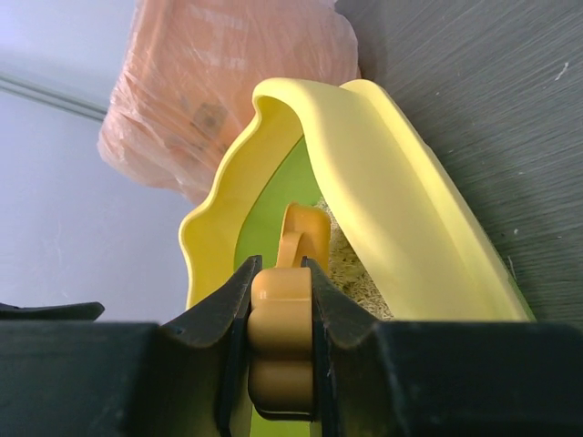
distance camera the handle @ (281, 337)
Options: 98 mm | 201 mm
98 mm
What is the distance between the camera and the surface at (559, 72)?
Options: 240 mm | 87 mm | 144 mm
240 mm
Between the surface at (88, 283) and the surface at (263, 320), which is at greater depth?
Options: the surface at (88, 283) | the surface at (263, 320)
the surface at (88, 283)
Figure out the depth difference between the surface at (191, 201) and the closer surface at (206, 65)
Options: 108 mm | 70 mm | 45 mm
108 mm
